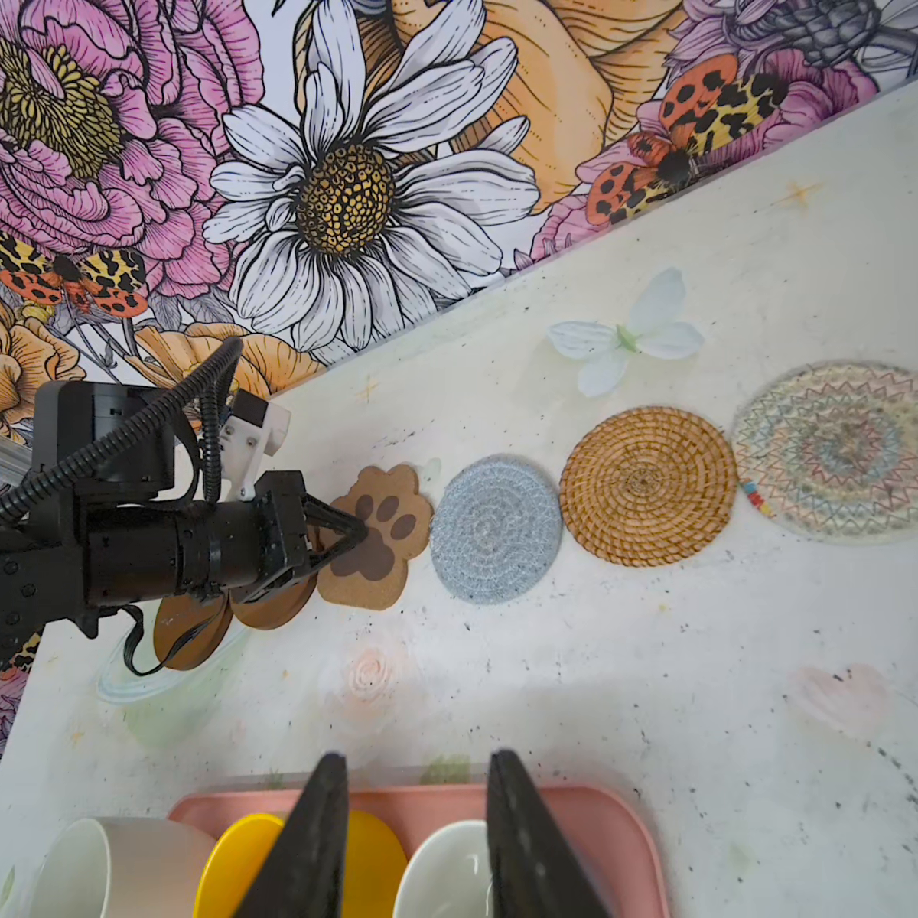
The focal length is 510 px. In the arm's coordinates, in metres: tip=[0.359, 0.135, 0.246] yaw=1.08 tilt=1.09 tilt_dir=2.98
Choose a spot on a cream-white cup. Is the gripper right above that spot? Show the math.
Cream-white cup: at (121, 868)
Spot straight below the gripper: (648, 798)
Offset right in the image: about -0.287 m
Offset up in the image: about -0.031 m
Image right, in the arm's axes = (cos(yaw), sin(yaw)) = (cos(1.08), sin(1.08)) = (0.471, 0.882)
Image up, in the arm's axes = (-sin(yaw), cos(yaw)) = (-0.882, 0.471)
Move = offset right * image right + offset up * image up = -0.287 * (0.471, 0.882) + (-0.031) * (-0.882, 0.471) = (-0.108, -0.268) m
Goal = tip + move = (0.359, 0.135) + (-0.108, -0.268) = (0.251, -0.133) m
Distance to move = sqrt((-0.108)^2 + (-0.268)^2) = 0.289 m
Lined up (within 0.02 m)? 0.289 >= 0.02, so no
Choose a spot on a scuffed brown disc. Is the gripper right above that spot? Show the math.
Scuffed brown disc: at (652, 467)
Spot straight below the gripper: (648, 798)
Offset right in the image: about 0.042 m
Offset up in the image: about 0.177 m
Image right, in the arm's axes = (cos(yaw), sin(yaw)) = (cos(1.08), sin(1.08)) = (0.471, 0.882)
Image up, in the arm's axes = (-sin(yaw), cos(yaw)) = (-0.882, 0.471)
Move = offset right * image right + offset up * image up = 0.042 * (0.471, 0.882) + 0.177 * (-0.882, 0.471) = (-0.136, 0.120) m
Goal = tip + move = (0.359, 0.135) + (-0.136, 0.120) = (0.223, 0.255) m
Distance to move = sqrt((-0.136)^2 + 0.120^2) = 0.181 m
Lined up (within 0.02 m)? 0.181 >= 0.02, so no
